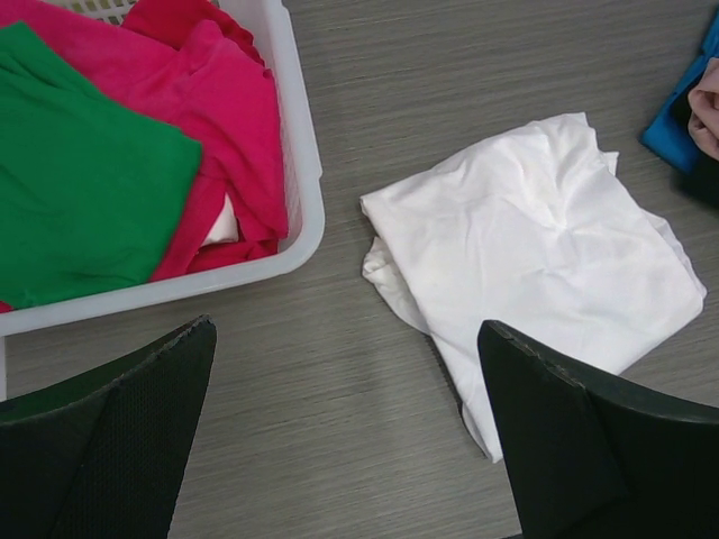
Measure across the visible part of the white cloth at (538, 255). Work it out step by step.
Physical size ≈ 20.4 cm
Edges: (425, 332), (628, 195)
Size in pixels = √((628 − 425)² + (332 − 195)²) = 245 px
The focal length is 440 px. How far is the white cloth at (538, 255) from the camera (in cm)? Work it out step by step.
Distance = focal length × physical size / size in pixels = 440 × 20.4 / 245 = 36.6 cm
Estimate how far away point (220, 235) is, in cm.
33.6
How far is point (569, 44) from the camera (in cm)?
45.0
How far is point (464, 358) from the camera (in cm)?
34.6
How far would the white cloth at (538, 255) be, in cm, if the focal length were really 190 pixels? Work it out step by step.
Distance = focal length × physical size / size in pixels = 190 × 20.4 / 245 = 15.8 cm
